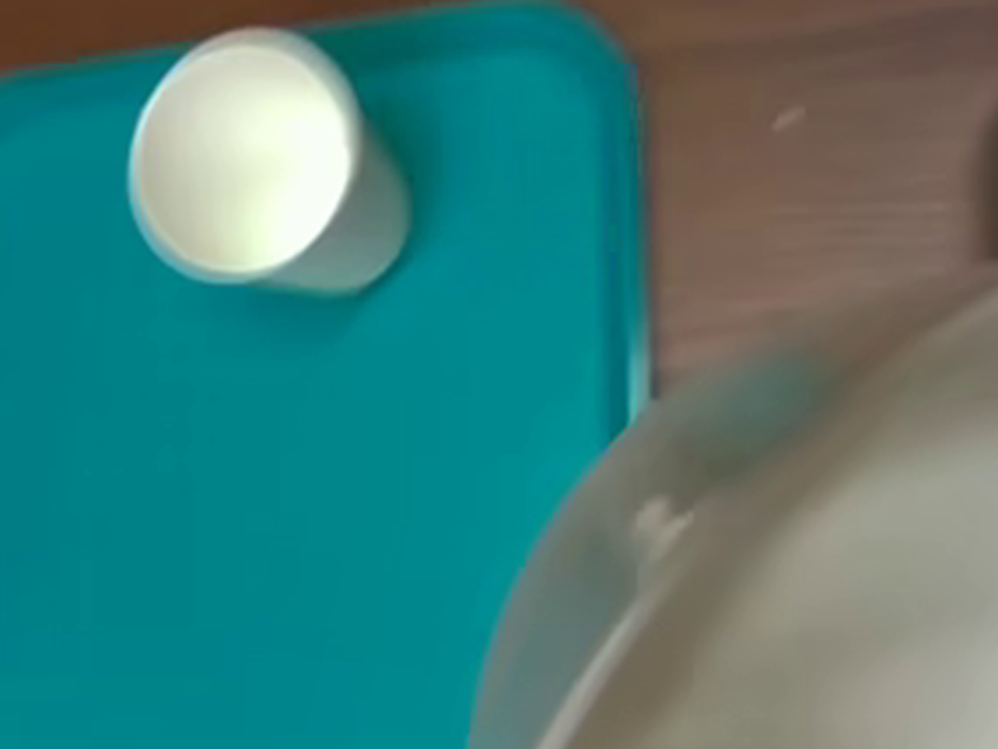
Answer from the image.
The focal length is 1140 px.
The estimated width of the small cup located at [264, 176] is 83 mm.
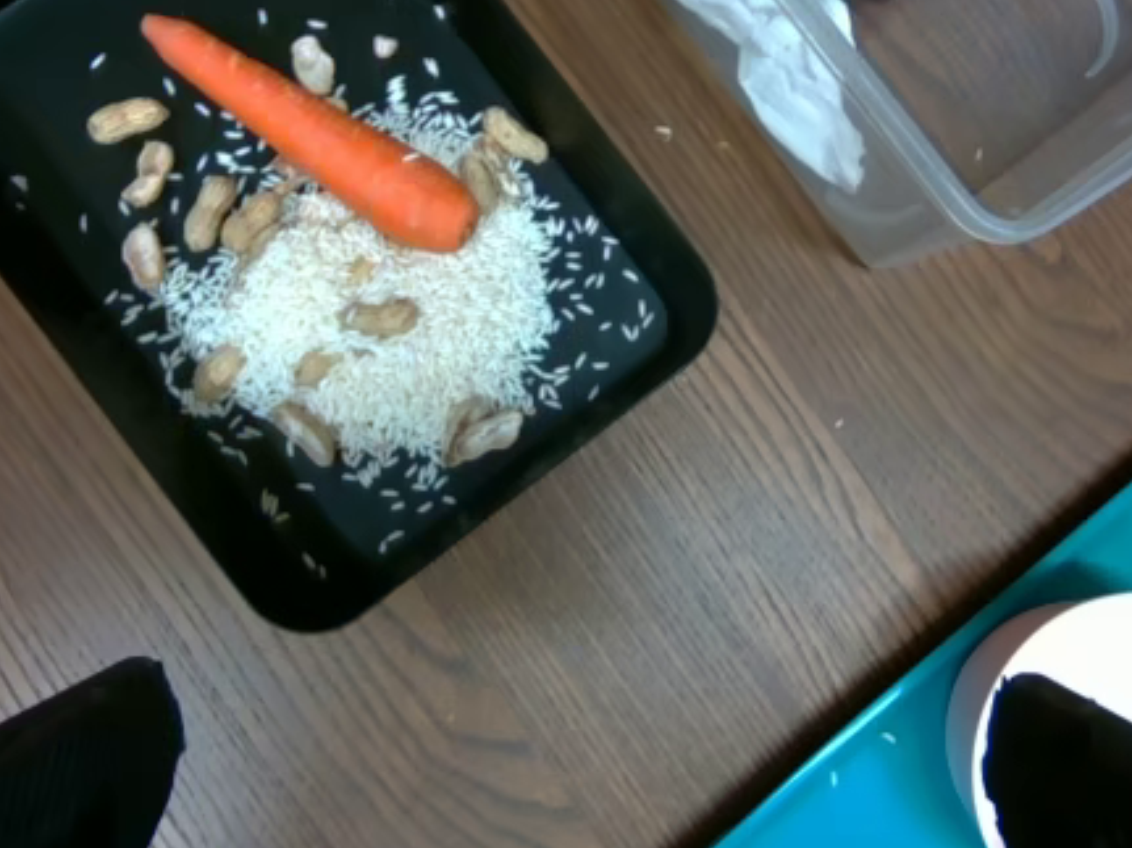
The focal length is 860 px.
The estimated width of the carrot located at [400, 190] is 23 mm.
